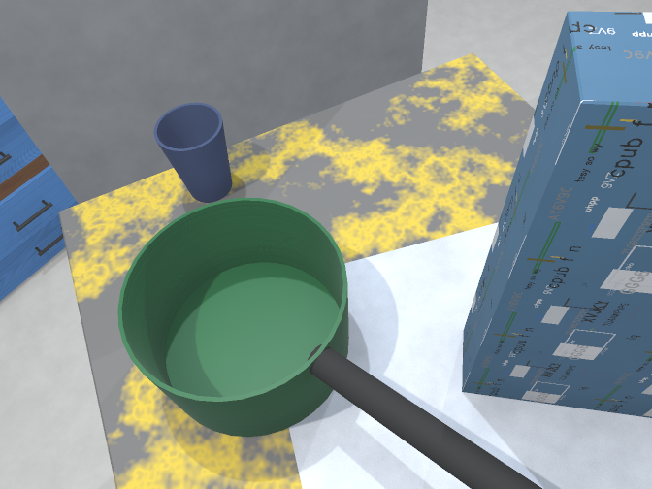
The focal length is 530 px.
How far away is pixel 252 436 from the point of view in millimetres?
416

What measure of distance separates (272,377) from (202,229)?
0.455 ft

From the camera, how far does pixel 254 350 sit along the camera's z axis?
45.4cm

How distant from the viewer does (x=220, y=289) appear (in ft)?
1.61

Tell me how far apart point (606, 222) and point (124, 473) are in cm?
38.1

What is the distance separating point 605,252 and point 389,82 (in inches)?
24.69

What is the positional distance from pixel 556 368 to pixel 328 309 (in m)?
0.19

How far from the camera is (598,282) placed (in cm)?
26.9

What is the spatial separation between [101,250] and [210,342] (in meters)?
0.17

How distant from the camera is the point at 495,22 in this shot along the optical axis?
7.165ft

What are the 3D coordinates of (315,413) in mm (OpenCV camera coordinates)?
(-8, 136, 424)

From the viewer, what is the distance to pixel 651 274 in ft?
0.84

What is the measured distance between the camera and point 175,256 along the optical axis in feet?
1.47

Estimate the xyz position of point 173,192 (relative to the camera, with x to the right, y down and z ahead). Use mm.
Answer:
(-168, -57, 572)

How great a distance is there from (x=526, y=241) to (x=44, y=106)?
0.57m

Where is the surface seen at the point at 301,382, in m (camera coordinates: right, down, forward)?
(-0.017, 0.094, 0.359)

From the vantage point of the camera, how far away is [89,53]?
584 millimetres

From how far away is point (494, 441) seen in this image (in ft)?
1.32
